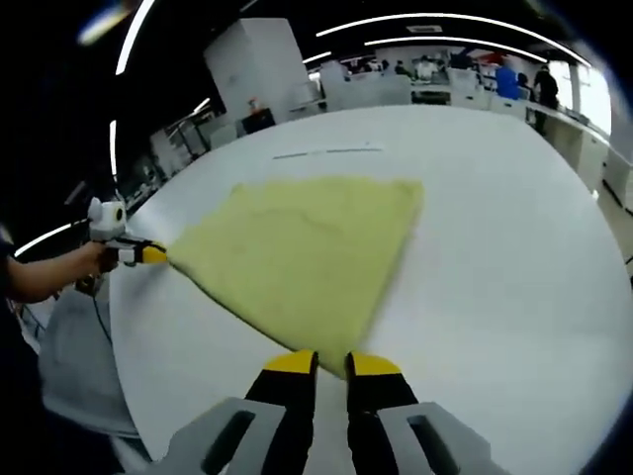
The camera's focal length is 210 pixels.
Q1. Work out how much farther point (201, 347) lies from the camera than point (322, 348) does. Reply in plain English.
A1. 1.2 inches more distance.

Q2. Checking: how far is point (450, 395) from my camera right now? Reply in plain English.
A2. Close to 3.3 inches.

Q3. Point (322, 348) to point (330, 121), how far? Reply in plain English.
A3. Around 29.5 inches, point to point.

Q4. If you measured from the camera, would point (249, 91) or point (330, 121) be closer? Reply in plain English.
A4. Going with point (330, 121).

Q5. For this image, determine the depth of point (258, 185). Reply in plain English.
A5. About 14.4 inches.

